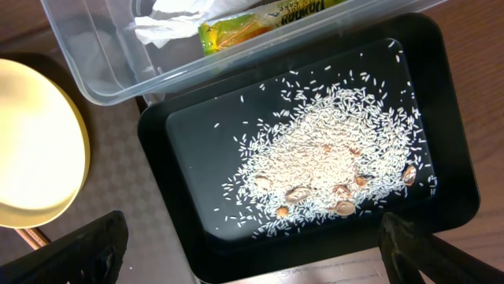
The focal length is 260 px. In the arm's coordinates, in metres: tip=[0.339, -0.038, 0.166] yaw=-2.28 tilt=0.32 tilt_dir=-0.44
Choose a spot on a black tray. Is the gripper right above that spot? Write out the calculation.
Black tray: at (228, 257)
Going straight down, the gripper lands at: (265, 154)
Offset right in the image ≈ -0.039 m
Offset up in the image ≈ -0.118 m
Image right, in the arm's axes = (cos(yaw), sin(yaw)) = (cos(-2.28), sin(-2.28)) = (-0.651, -0.759)
Image up, in the arm's axes = (-sin(yaw), cos(yaw)) = (0.759, -0.651)
Move = offset right × image right + offset up × image up = -0.039 × (-0.651, -0.759) + (-0.118) × (0.759, -0.651) = (-0.064, 0.106) m
Target = tip + move = (0.339, -0.038) + (-0.064, 0.106) = (0.275, 0.068) m
Distance to move = √((-0.064)² + 0.106²) = 0.124 m
Lined up (within 0.02 m)? 0.124 ≥ 0.02, so no
